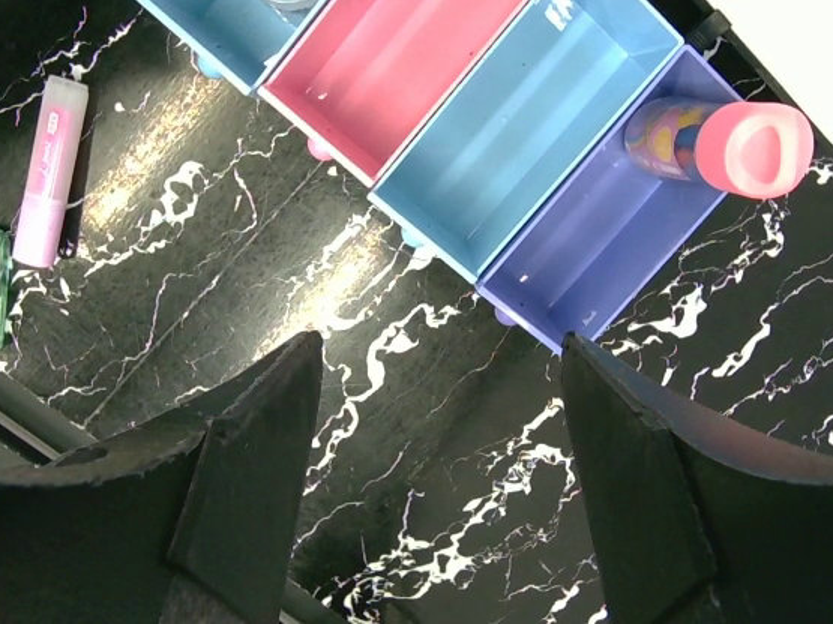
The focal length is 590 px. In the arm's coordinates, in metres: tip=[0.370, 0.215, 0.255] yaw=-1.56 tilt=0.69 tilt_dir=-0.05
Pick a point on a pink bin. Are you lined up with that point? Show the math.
Pink bin: pixel (424, 32)
Going straight down, the gripper lands at: (425, 249)
Gap right in the image ≈ 0.002 m
Gap up in the image ≈ 0.123 m
Image right, in the arm's axes = (cos(yaw), sin(yaw)) = (cos(-1.56), sin(-1.56)) = (0.011, -1.000)
Image up, in the arm's axes = (-sin(yaw), cos(yaw)) = (1.000, 0.011)
Move = gap right · image right + gap up · image up = 0.002 · (0.011, -1.000) + 0.123 · (1.000, 0.011) = (0.123, -0.001) m
Target = tip + move = (0.370, 0.215) + (0.123, -0.001) = (0.493, 0.214) m
Length of the move = √(0.123² + (-0.001)²) = 0.123 m
Lined up (within 0.02 m)? 0.123 ≥ 0.02, so no
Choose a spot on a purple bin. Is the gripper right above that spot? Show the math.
Purple bin: pixel (596, 257)
Going straight down, the gripper lands at: (425, 249)
Gap right in the image ≈ 0.116 m
Gap up in the image ≈ -0.018 m
Image right, in the arm's axes = (cos(yaw), sin(yaw)) = (cos(-1.56), sin(-1.56)) = (0.011, -1.000)
Image up, in the arm's axes = (-sin(yaw), cos(yaw)) = (1.000, 0.011)
Move = gap right · image right + gap up · image up = 0.116 · (0.011, -1.000) + (-0.018) · (1.000, 0.011) = (-0.017, -0.116) m
Target = tip + move = (0.370, 0.215) + (-0.017, -0.116) = (0.353, 0.099) m
Length of the move = √((-0.017)² + (-0.116)²) = 0.117 m
Lined up (within 0.02 m)? 0.117 ≥ 0.02, so no
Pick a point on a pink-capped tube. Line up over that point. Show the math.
Pink-capped tube: pixel (724, 152)
Going straight down, the gripper lands at: (425, 249)
Gap right in the image ≈ 0.133 m
Gap up in the image ≈ 0.050 m
Image right, in the arm's axes = (cos(yaw), sin(yaw)) = (cos(-1.56), sin(-1.56)) = (0.011, -1.000)
Image up, in the arm's axes = (-sin(yaw), cos(yaw)) = (1.000, 0.011)
Move = gap right · image right + gap up · image up = 0.133 · (0.011, -1.000) + 0.050 · (1.000, 0.011) = (0.051, -0.132) m
Target = tip + move = (0.370, 0.215) + (0.051, -0.132) = (0.421, 0.083) m
Length of the move = √(0.051² + (-0.132)²) = 0.142 m
Lined up to begin with (within 0.02 m)? 0.142 ≥ 0.02, so no
